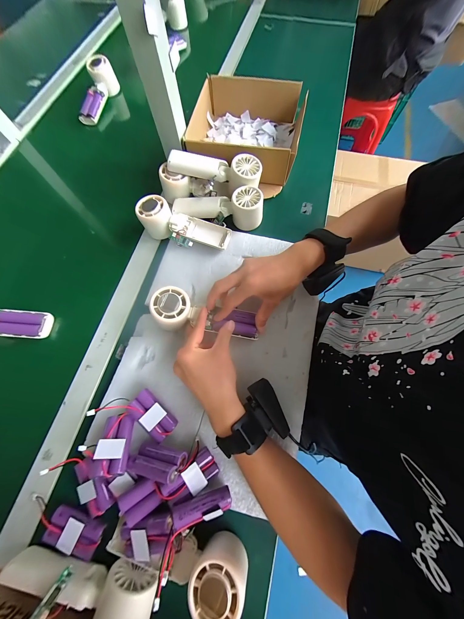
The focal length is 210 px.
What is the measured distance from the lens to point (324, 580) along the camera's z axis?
21.3cm

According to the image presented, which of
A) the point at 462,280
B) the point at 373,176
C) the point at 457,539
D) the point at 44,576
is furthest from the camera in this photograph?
the point at 373,176

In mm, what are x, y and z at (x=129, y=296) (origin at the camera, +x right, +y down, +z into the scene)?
(-186, -24, 389)

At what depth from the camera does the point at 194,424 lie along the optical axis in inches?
11.84

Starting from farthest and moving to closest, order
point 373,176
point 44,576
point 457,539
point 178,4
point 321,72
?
point 373,176 > point 321,72 > point 178,4 > point 44,576 > point 457,539

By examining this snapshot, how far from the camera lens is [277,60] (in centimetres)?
79.8

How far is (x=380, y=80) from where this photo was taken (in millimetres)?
869

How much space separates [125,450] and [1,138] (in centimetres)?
73.5

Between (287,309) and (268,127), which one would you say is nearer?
(287,309)

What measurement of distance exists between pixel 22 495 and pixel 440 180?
2.168 feet

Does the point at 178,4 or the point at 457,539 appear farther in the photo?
the point at 178,4

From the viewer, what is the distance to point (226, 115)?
1.632 feet

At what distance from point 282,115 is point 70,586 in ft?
2.802

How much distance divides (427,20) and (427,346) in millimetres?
1262

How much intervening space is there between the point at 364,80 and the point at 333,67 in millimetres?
201

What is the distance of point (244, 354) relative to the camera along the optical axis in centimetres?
33.1

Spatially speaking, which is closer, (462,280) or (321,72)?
(462,280)

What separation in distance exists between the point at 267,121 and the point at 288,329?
47.2 cm

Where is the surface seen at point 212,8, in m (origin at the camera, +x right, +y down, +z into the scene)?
(-0.072, -1.129, 0.804)

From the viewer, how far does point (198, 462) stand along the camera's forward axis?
0.264 metres

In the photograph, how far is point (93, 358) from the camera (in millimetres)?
343

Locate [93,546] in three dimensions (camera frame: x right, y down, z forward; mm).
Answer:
(-163, 279, 252)

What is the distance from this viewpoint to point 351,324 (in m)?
0.374
